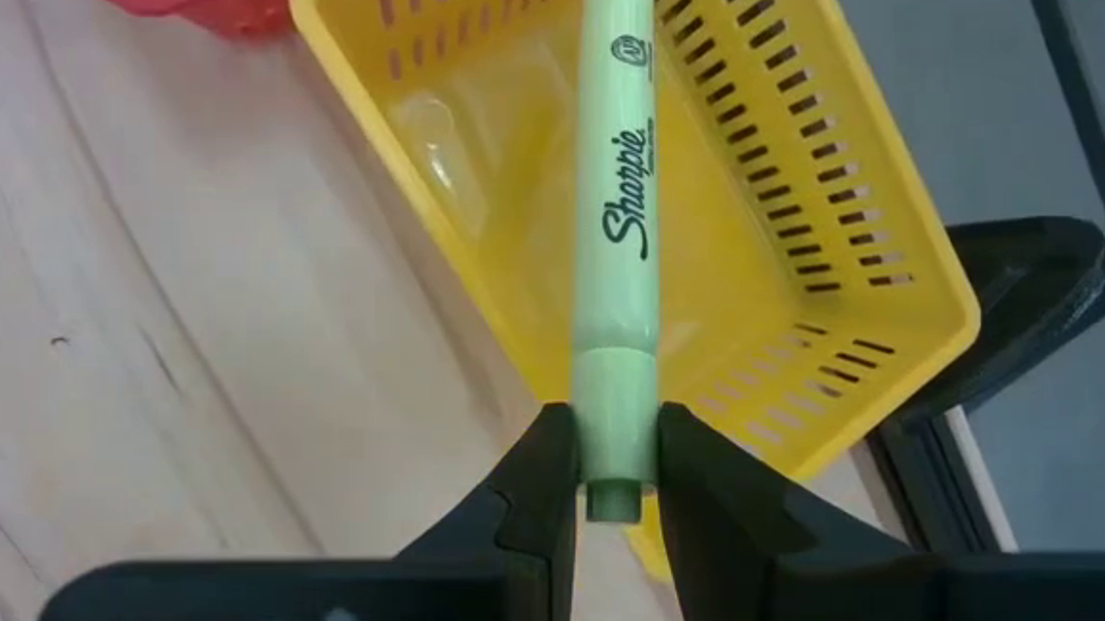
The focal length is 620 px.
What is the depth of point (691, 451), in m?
0.09
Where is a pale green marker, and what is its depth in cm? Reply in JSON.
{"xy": [614, 373], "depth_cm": 10.7}
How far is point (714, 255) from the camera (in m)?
0.20
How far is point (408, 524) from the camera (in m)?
0.18
